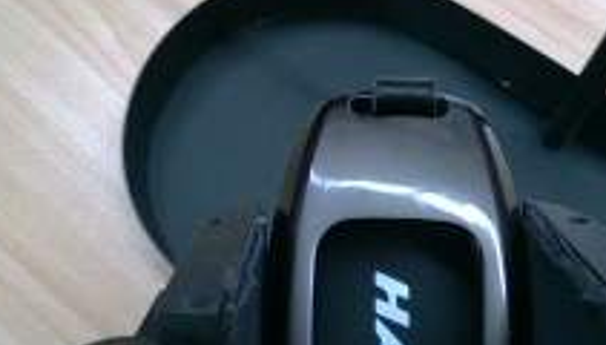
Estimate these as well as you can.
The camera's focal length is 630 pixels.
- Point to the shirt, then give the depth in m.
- I can't tell, because I don't see any shirt.
- the depth at the black oval tray at pixel x=190, y=145, in m?
- The depth is 0.274 meters.
